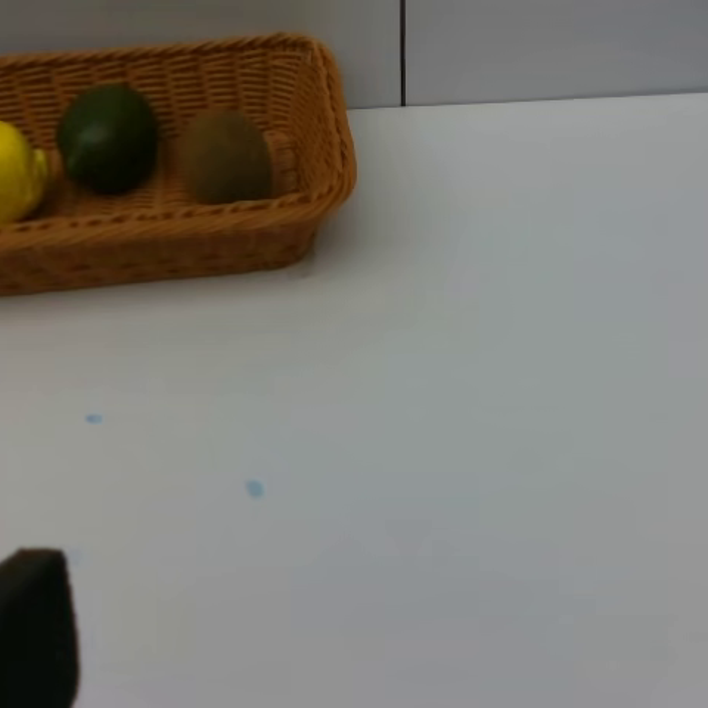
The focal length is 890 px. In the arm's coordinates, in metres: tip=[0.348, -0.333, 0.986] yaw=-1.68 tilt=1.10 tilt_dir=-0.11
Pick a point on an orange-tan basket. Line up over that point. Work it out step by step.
Orange-tan basket: pixel (133, 248)
Going straight down, the gripper lands: below the picture
Error right in the picture ~ -0.148 m
Error up in the picture ~ 0.328 m
Picture right, in the arm's axes = (cos(yaw), sin(yaw)) = (cos(-1.68), sin(-1.68)) = (-0.109, -0.994)
Picture up, in the arm's axes = (-sin(yaw), cos(yaw)) = (0.994, -0.109)
Move = error right * picture right + error up * picture up = -0.148 * (-0.109, -0.994) + 0.328 * (0.994, -0.109) = (0.342, 0.111) m
Target = tip + move = (0.348, -0.333) + (0.342, 0.111) = (0.690, -0.222) m
Distance to move = sqrt(0.342**2 + 0.111**2) = 0.360 m
Already lined up (within 0.02 m)? 0.360 >= 0.02, so no
